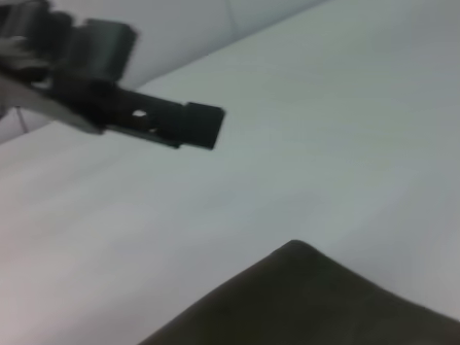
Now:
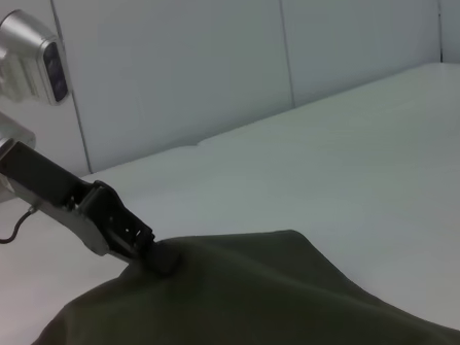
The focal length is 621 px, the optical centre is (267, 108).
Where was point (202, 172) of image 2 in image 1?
hidden
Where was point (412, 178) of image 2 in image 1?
[358, 97]
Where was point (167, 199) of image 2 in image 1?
[107, 148]
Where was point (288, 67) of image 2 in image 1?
out of view
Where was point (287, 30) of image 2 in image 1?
out of view
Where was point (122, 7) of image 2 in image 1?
out of view
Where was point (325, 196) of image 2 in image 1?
[271, 126]
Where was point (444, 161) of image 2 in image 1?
[389, 76]
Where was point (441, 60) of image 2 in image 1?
out of view
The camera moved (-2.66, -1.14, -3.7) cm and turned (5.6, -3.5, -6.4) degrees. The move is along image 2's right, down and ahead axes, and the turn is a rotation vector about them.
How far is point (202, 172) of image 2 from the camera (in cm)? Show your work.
Match in image 1: hidden, so can't triangulate
Depth ≈ 84.0 cm
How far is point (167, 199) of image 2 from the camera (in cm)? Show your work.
Match in image 1: (107, 148)
Lens distortion: small
With the camera's turn undone = (107, 148) rotated by (-5.6, 3.5, 6.4) degrees = (139, 192)
Shift in x = 139 - 167 = -28 px
Pixels from centre = 139 - 267 = -128 px
Depth = (focal length * move right - pixels from centre * move ahead) / shift = (621 * (-2.66) - (-128) * (-3.7)) / (-28) = (-1651.86 - 473.6) / (-28) = -2125.46 / (-28) = 75.9 cm
